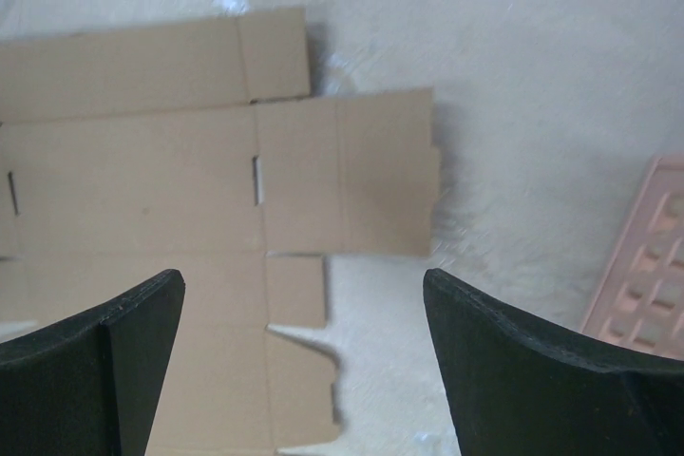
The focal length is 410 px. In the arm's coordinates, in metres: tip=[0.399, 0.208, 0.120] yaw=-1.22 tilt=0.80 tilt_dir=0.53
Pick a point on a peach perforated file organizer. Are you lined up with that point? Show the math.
Peach perforated file organizer: at (643, 315)
Where the gripper would land if lowered vertically: (336, 240)
Gap right in the image ≈ 0.154 m
Gap up in the image ≈ -0.029 m
Image right, in the arm's axes = (cos(yaw), sin(yaw)) = (cos(-1.22), sin(-1.22)) = (0.344, -0.939)
Image up, in the arm's axes = (-sin(yaw), cos(yaw)) = (0.939, 0.344)
Move = gap right × image right + gap up × image up = 0.154 × (0.344, -0.939) + (-0.029) × (0.939, 0.344) = (0.026, -0.155) m
Goal = tip + move = (0.399, 0.208) + (0.026, -0.155) = (0.425, 0.053) m
Length of the move = √(0.026² + (-0.155)²) = 0.157 m
Lined up (within 0.02 m)? 0.157 ≥ 0.02, so no
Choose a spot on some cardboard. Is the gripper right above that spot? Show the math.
Cardboard: at (226, 61)
Where the gripper would land if lowered vertically: (336, 240)
Gap right in the image ≈ -0.066 m
Gap up in the image ≈ 0.108 m
Image right, in the arm's axes = (cos(yaw), sin(yaw)) = (cos(-1.22), sin(-1.22)) = (0.344, -0.939)
Image up, in the arm's axes = (-sin(yaw), cos(yaw)) = (0.939, 0.344)
Move = gap right × image right + gap up × image up = -0.066 × (0.344, -0.939) + 0.108 × (0.939, 0.344) = (0.079, 0.099) m
Goal = tip + move = (0.399, 0.208) + (0.079, 0.099) = (0.478, 0.307) m
Length of the move = √(0.079² + 0.099²) = 0.127 m
Lined up (within 0.02 m)? 0.127 ≥ 0.02, so no
